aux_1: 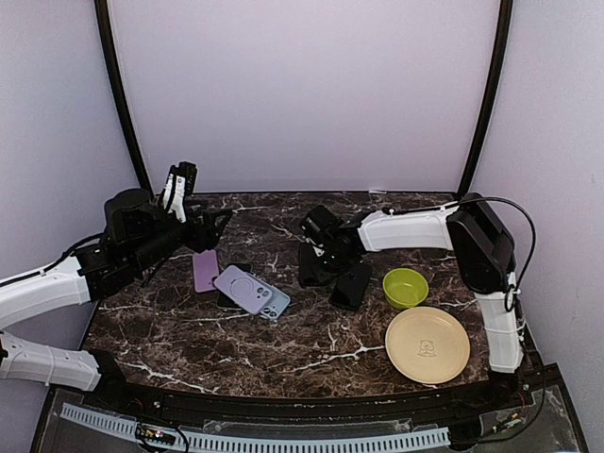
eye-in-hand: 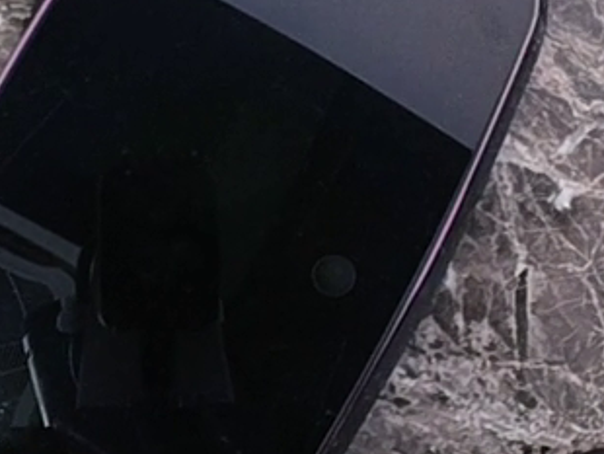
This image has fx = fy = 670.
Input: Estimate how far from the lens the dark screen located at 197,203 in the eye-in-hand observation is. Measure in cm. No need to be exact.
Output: 9 cm.
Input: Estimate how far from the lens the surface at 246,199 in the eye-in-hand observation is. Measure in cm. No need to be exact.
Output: 9 cm.
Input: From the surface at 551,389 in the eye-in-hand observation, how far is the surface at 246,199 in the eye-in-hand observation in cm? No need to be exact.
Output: 6 cm.
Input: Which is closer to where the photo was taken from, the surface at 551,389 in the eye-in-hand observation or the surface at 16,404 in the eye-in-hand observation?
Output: The surface at 16,404 in the eye-in-hand observation.
